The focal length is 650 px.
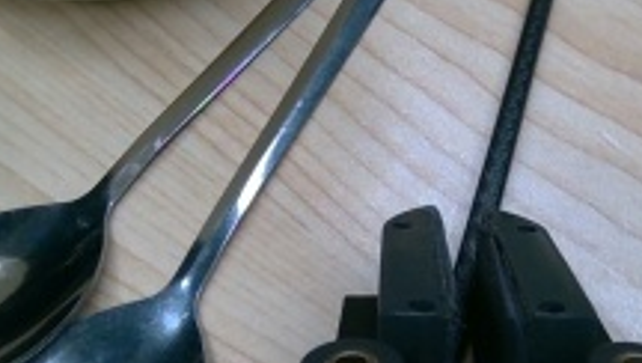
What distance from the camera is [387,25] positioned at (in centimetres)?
14.3

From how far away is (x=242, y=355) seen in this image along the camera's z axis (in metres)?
0.11

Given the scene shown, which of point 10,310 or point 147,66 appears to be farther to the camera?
point 147,66

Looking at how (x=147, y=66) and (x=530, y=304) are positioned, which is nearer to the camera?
(x=530, y=304)

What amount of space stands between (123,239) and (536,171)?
3.08 inches

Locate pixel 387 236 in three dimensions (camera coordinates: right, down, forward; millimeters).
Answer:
(10, 8, 91)

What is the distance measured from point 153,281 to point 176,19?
0.06 meters

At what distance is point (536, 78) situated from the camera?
131 mm

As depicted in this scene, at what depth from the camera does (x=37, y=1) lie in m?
0.16

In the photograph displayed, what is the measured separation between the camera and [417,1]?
0.476 ft

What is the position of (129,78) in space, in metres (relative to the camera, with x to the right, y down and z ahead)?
(-0.039, -0.021, 0.143)

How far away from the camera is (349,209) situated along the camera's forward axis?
0.398 feet

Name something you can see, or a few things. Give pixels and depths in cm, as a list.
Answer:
- thin black chopstick (521, 52): 13.4 cm

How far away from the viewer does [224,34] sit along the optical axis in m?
0.15

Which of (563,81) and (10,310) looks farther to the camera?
(563,81)

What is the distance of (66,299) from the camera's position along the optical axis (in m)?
0.11

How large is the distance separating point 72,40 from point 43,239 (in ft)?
0.17

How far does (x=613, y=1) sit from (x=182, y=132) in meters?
0.10
